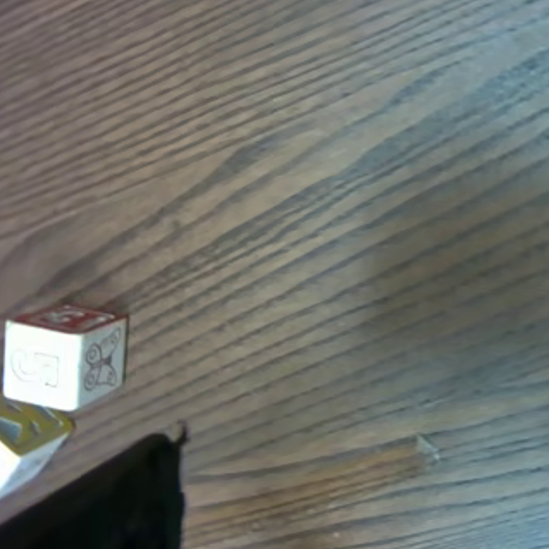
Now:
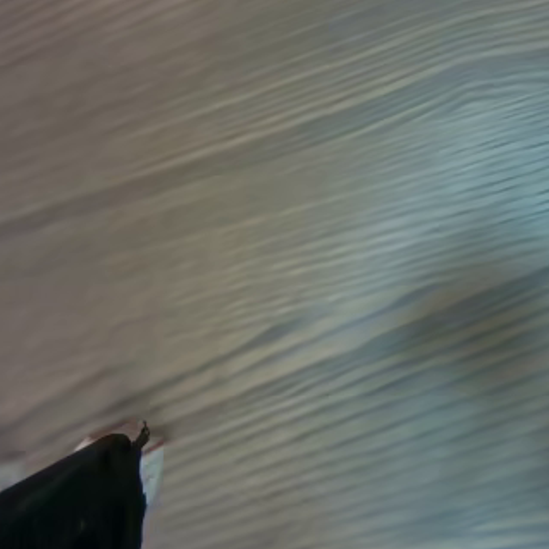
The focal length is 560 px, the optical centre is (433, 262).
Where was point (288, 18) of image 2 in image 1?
out of view
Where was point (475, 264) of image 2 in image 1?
[497, 32]
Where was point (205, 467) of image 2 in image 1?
[178, 340]
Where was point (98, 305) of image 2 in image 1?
[10, 152]
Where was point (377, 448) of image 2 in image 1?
[389, 294]
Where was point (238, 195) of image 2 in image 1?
out of view
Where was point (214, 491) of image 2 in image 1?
[194, 368]
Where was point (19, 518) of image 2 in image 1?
on the gripper
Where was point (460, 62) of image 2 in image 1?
out of view
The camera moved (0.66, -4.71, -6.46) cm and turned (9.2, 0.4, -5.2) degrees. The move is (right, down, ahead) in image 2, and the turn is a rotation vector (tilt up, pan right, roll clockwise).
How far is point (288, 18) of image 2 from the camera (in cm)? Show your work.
Match in image 1: out of view, so can't triangulate
Estimated depth ≈ 28.4 cm
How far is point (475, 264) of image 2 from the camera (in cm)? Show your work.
Match in image 1: (497, 32)
Lens distortion: small
Without the rotation = (497, 32) rotated by (-9.2, -0.4, 5.2) degrees = (506, 138)
Disparity in y = 138 − 264 = -126 px
Pixels from centre = 138 − 262 = -124 px
Depth = (focal length × move down − pixels from centre × move ahead) / disparity = (560 × (-4.71) − (-124) × (-6.46)) / (-126) = (-2637.6 − 801.04) / (-126) = -3438.64 / (-126) = 27.3 cm
